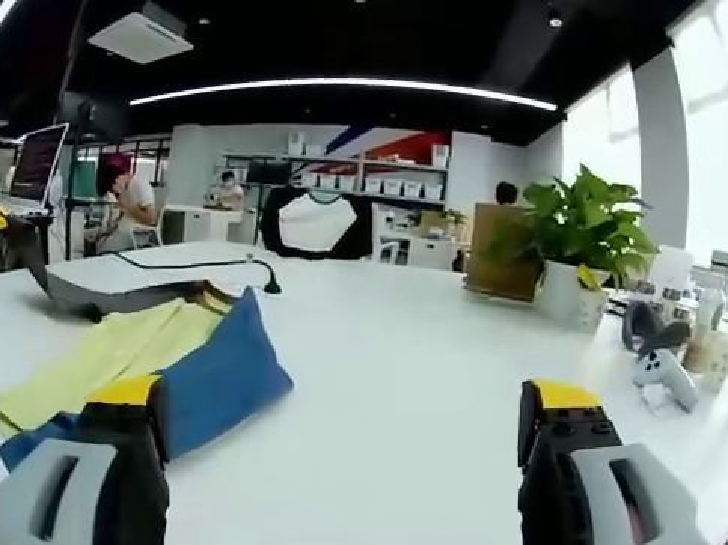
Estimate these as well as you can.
**Question:** Need to know if pixel (562, 176) is further from the camera than pixel (401, 324). Reply YES or NO.
**Answer:** YES.

**Question:** Pixel (460, 342) is how far from pixel (487, 101)?
**Answer:** 4.718 m.

**Question:** Where in the image do you see any garment, and how far from the camera (in m)?
**Answer:** (152, 354), 0.297 m

